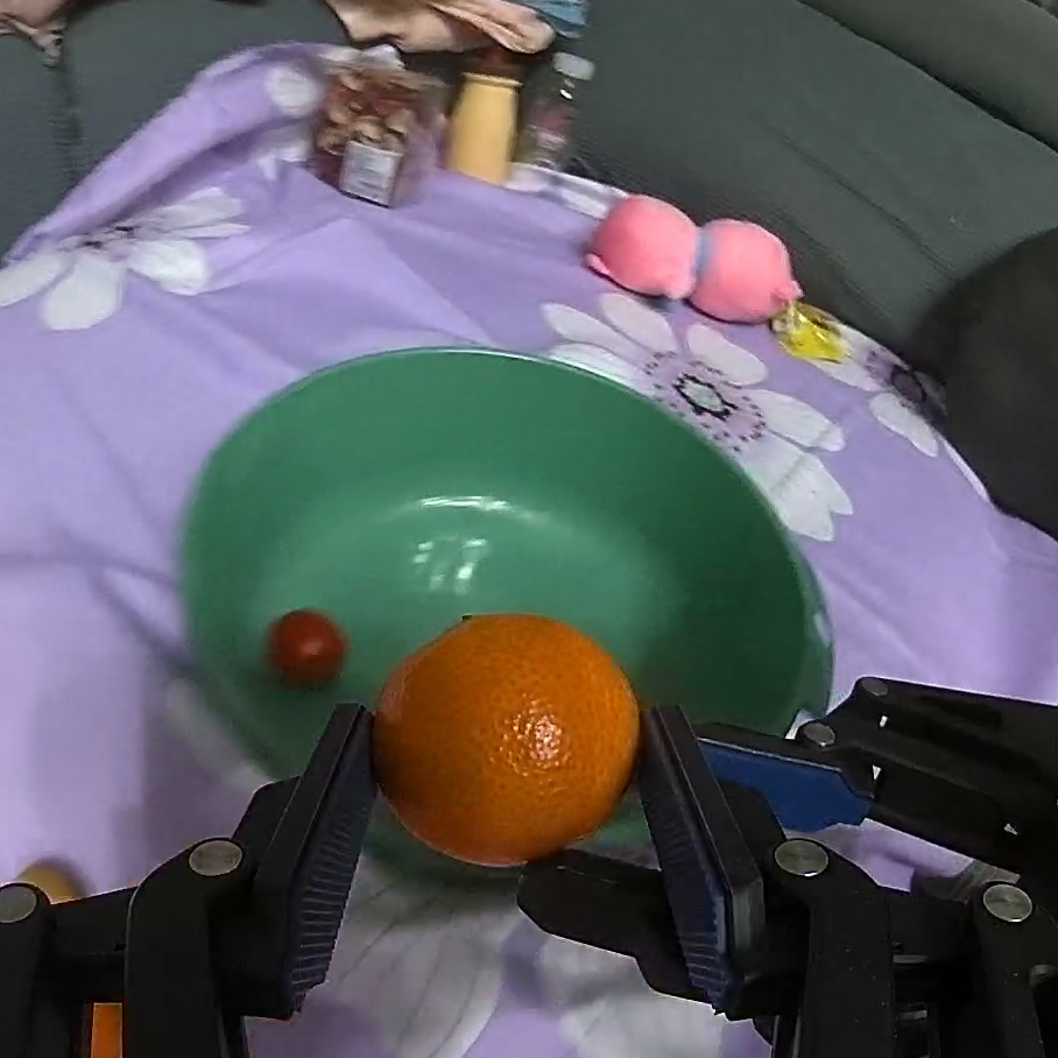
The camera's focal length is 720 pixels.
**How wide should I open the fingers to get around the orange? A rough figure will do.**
43 mm

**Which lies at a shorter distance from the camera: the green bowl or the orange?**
The orange

